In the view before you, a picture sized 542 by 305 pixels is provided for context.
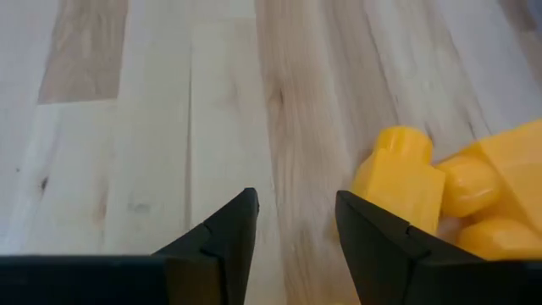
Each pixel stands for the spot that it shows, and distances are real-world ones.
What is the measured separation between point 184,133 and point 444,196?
0.448 ft

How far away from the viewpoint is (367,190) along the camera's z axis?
0.375ft

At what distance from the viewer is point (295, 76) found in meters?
0.172

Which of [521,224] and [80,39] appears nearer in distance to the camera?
[521,224]

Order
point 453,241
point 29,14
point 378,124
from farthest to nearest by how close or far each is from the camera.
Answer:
point 29,14 → point 378,124 → point 453,241

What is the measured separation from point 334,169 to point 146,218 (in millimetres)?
101

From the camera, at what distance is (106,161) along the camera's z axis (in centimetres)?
14.9

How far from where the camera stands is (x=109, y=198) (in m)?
0.142

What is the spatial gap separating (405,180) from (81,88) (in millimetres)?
184

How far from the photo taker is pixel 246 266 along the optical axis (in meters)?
0.086

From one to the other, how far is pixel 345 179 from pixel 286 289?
6.4 centimetres

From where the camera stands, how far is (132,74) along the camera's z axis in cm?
16.9

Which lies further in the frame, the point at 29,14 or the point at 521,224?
the point at 29,14

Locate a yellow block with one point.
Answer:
(398, 183)

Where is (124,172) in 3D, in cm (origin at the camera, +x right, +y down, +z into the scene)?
(-7.9, 1.0, 14.8)

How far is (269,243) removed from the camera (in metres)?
0.137

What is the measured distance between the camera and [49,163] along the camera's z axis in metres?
0.148

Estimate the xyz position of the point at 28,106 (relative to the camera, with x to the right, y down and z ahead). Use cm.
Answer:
(-14.2, -2.8, 15.9)
